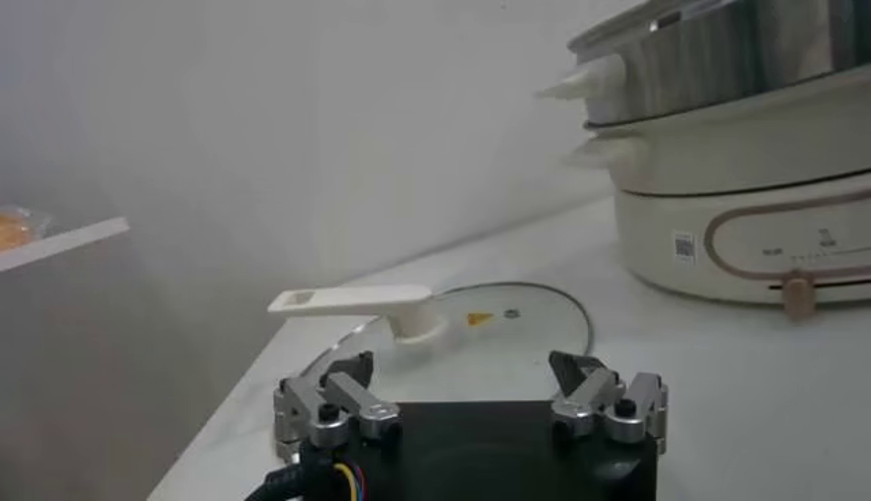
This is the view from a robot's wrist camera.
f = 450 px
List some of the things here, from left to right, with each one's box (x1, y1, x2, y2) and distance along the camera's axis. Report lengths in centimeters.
1. white shelf: [0, 218, 129, 272]; 47.1 cm
2. orange plastic package: [0, 206, 50, 252]; 47.1 cm
3. glass pot lid: [301, 283, 592, 402]; 39.8 cm
4. white electric cooker: [542, 0, 871, 317]; 27.3 cm

